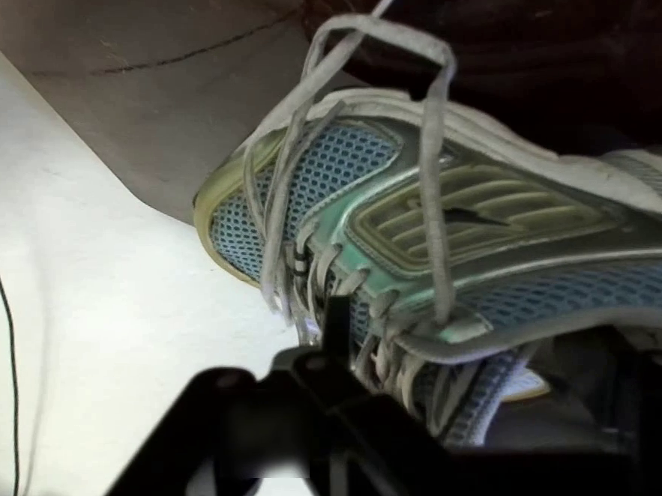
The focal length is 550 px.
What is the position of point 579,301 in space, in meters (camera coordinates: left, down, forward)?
(-0.062, 0.013, 0.133)

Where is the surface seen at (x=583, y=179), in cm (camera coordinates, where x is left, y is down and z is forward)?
(-6.8, -1.8, 14.5)

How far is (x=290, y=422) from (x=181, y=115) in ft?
0.987

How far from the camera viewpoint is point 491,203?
15.6 cm

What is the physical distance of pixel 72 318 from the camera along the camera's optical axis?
0.705 meters

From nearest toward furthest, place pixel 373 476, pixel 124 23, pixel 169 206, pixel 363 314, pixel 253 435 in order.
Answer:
pixel 373 476 < pixel 253 435 < pixel 363 314 < pixel 124 23 < pixel 169 206

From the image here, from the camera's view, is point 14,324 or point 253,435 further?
point 14,324

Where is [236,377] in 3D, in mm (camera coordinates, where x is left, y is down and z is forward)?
(19, 27, 114)

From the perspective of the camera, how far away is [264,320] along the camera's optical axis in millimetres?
696

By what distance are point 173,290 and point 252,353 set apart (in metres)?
0.131

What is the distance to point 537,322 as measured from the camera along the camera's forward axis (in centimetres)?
13.4

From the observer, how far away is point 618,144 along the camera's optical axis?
8.04 inches

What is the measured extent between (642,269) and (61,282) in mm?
723

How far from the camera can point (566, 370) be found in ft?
0.495

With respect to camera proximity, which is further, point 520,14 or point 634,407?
point 520,14

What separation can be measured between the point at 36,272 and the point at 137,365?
18.6cm

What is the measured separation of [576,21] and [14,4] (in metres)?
0.309

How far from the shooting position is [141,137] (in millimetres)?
456

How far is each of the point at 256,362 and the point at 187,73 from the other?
438 mm

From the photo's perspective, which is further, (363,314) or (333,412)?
(363,314)

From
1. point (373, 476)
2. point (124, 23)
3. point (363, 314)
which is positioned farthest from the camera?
point (124, 23)

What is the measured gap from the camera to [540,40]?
0.176m

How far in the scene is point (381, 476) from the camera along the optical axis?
0.084m
